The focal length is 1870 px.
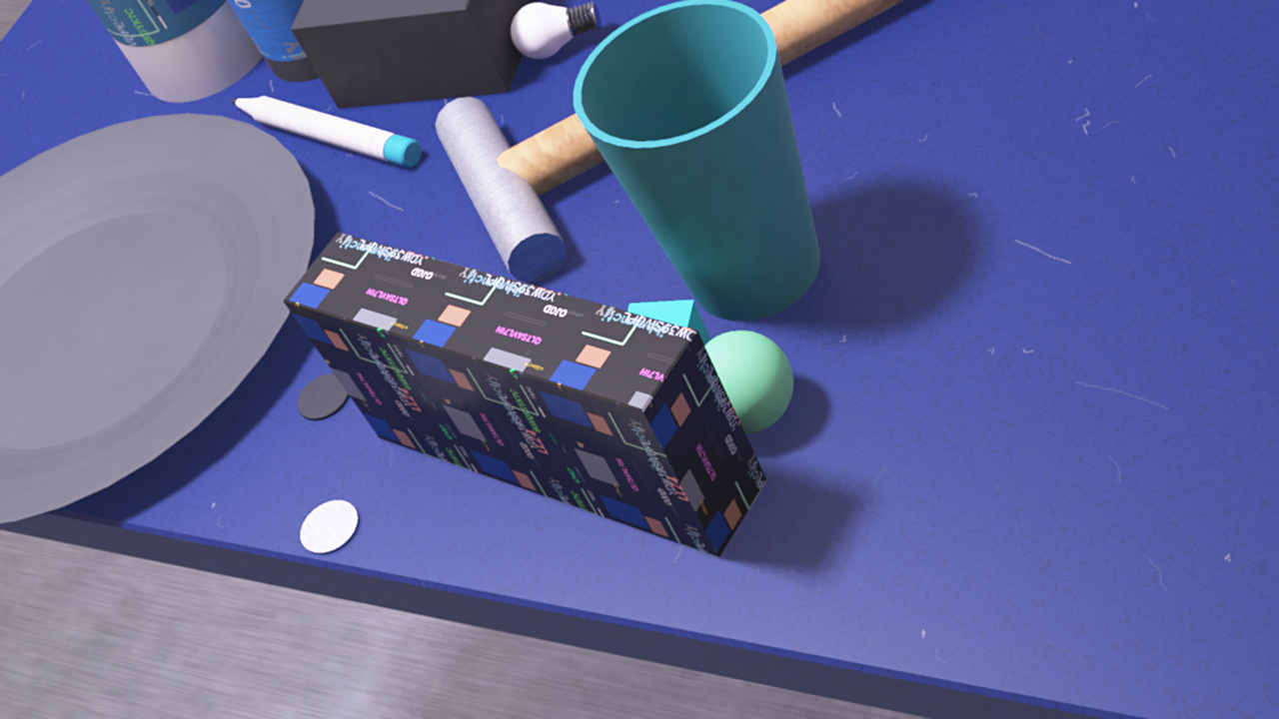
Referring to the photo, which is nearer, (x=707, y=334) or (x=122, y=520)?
(x=707, y=334)

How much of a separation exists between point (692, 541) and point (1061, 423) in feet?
0.465

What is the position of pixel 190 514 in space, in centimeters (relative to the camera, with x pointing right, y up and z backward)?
(-19.1, -6.6, -79.8)

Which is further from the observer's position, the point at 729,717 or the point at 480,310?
the point at 729,717

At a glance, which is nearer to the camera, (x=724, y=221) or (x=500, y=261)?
(x=724, y=221)

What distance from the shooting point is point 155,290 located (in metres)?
0.895

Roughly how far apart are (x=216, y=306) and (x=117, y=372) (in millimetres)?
54

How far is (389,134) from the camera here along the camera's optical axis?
2.948 feet

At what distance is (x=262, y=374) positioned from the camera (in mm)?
839

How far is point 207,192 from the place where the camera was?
923 mm

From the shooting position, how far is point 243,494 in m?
0.795

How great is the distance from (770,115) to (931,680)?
213 mm

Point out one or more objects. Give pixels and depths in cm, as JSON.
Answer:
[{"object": "box", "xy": [409, 48], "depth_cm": 90.0}, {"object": "ball", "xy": [752, 376], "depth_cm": 69.9}]

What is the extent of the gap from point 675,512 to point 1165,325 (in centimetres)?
19.5

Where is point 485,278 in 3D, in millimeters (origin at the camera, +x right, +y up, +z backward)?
(-57, 30, -695)

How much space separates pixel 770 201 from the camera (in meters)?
0.716

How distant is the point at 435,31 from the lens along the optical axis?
0.887 metres

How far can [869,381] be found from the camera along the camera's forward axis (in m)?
0.725
